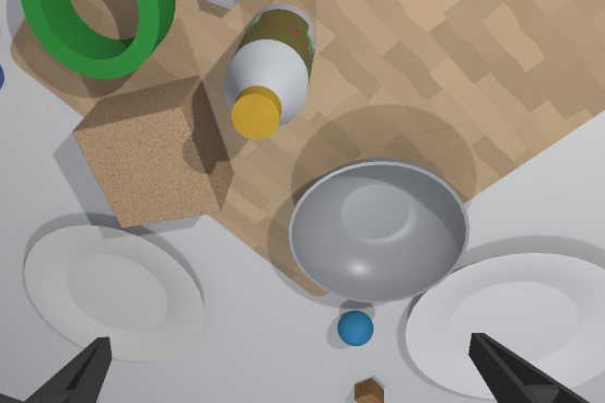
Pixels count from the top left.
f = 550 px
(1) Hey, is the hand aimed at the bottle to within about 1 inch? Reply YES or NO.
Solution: NO.
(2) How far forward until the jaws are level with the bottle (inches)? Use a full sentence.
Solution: Projected onto the approach axis, the distance from the fingertips to the bottle comes to 9.6 inches.
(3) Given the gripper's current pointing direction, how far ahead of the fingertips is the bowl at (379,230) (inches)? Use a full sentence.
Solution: The along-axis distance from the fingertips to the bowl at (379,230) works out to 15.4 inches.
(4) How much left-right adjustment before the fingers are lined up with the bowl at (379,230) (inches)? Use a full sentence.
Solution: Relative to the jaws, the side-to-side position of the bowl at (379,230) is 4.7 inches to the right.
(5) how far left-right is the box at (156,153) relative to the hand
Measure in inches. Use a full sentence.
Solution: I need to move sideways to line up with the box at (156,153), and the move is 3.4 inches to the left.
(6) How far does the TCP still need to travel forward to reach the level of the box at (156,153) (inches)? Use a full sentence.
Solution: The box at (156,153) lies ahead of the gripper tips, along the gripper axis, by 13.0 inches.
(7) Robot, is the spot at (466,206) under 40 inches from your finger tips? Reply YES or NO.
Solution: YES.
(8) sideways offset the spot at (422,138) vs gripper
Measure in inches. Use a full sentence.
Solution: I need to move sideways to line up with the spot at (422,138), and the move is 5.6 inches to the right.
